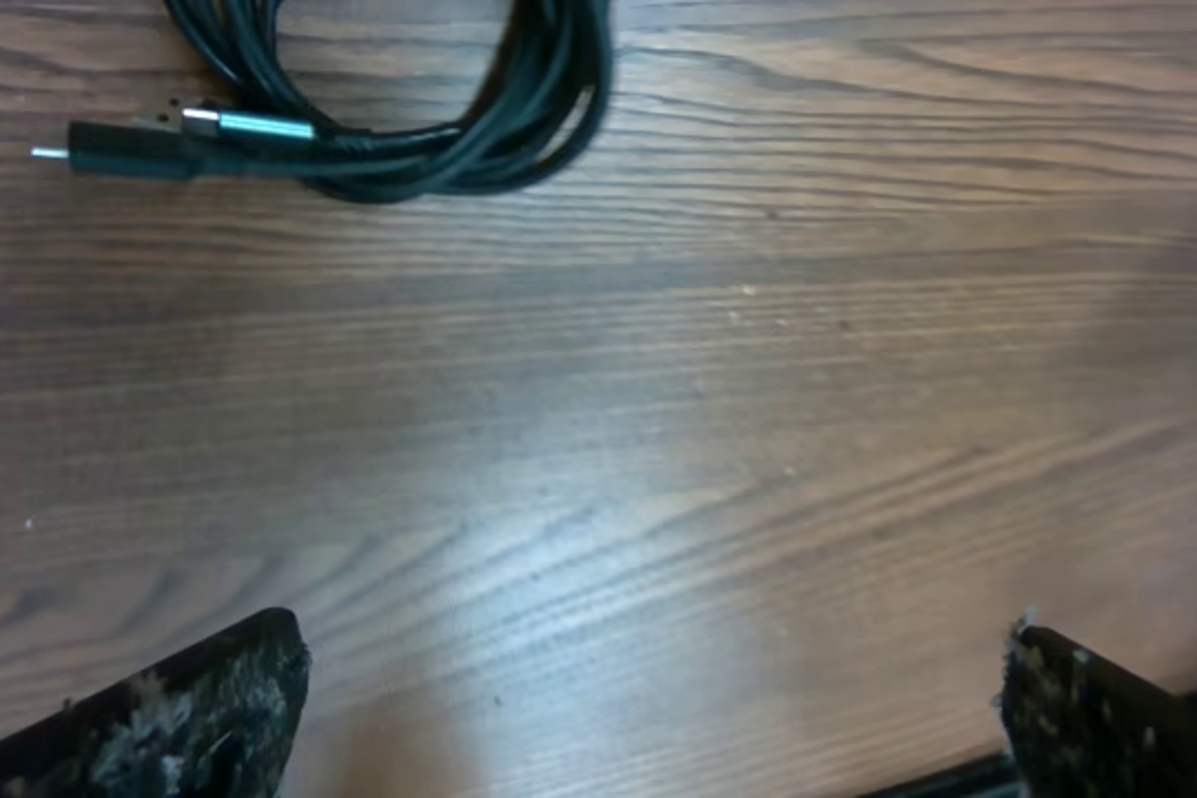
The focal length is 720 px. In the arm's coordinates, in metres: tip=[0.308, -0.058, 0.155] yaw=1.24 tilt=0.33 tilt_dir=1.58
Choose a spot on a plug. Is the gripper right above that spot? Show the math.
Plug: pixel (118, 151)
Where the gripper would land: (513, 340)
Error right in the picture ~ -0.089 m
Error up in the picture ~ 0.061 m
Picture right, in the arm's axes = (cos(yaw), sin(yaw)) = (cos(1.24), sin(1.24)) = (0.325, 0.946)
Picture up, in the arm's axes = (-sin(yaw), cos(yaw)) = (-0.946, 0.325)
Move = error right * picture right + error up * picture up = -0.089 * (0.325, 0.946) + 0.061 * (-0.946, 0.325) = (-0.087, -0.064) m
Goal = tip + move = (0.308, -0.058) + (-0.087, -0.064) = (0.221, -0.122) m
Distance to move = sqrt((-0.087)**2 + (-0.064)**2) = 0.108 m
Lined up (within 0.02 m)? 0.108 >= 0.02, so no
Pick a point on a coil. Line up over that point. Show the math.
Coil: pixel (433, 134)
Where the gripper would land: (513, 340)
Error right in the picture ~ -0.019 m
Error up in the picture ~ 0.065 m
Picture right, in the arm's axes = (cos(yaw), sin(yaw)) = (cos(1.24), sin(1.24)) = (0.325, 0.946)
Picture up, in the arm's axes = (-sin(yaw), cos(yaw)) = (-0.946, 0.325)
Move = error right * picture right + error up * picture up = -0.019 * (0.325, 0.946) + 0.065 * (-0.946, 0.325) = (-0.068, 0.003) m
Goal = tip + move = (0.308, -0.058) + (-0.068, 0.003) = (0.240, -0.055) m
Distance to move = sqrt((-0.068)**2 + 0.003**2) = 0.068 m
Lined up already (within 0.02 m)? 0.068 >= 0.02, so no
